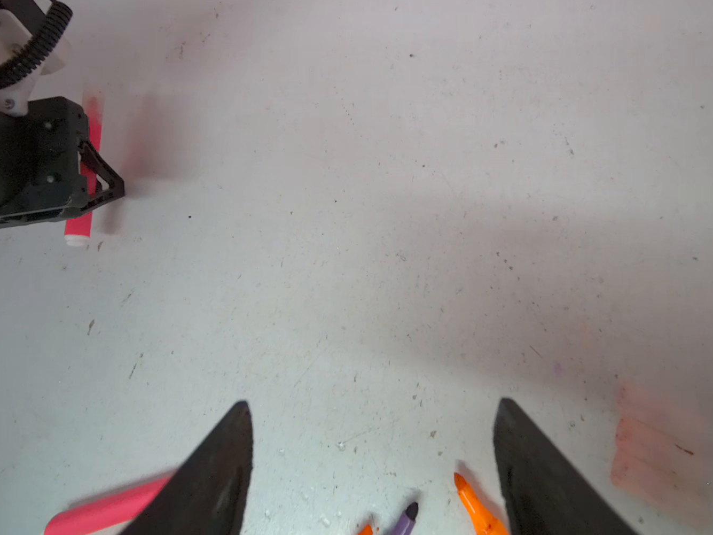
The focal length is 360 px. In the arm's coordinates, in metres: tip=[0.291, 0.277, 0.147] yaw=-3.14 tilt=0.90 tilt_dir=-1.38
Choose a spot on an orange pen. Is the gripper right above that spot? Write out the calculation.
Orange pen: pixel (477, 504)
Spot straight below the gripper: (415, 398)
Offset right in the picture ≈ 0.030 m
Offset up in the picture ≈ -0.046 m
Picture right, in the arm's axes = (cos(yaw), sin(yaw)) = (cos(-3.14), sin(-3.14)) = (-1.000, -0.002)
Picture up, in the arm's axes = (-sin(yaw), cos(yaw)) = (0.002, -1.000)
Move = offset right × picture right + offset up × picture up = 0.030 × (-1.000, -0.002) + (-0.046) × (0.002, -1.000) = (-0.030, 0.046) m
Target = tip + move = (0.291, 0.277) + (-0.030, 0.046) = (0.261, 0.323) m
Distance to move = √((-0.030)² + 0.046²) = 0.055 m
Lined up (within 0.02 m)? 0.055 ≥ 0.02, so no
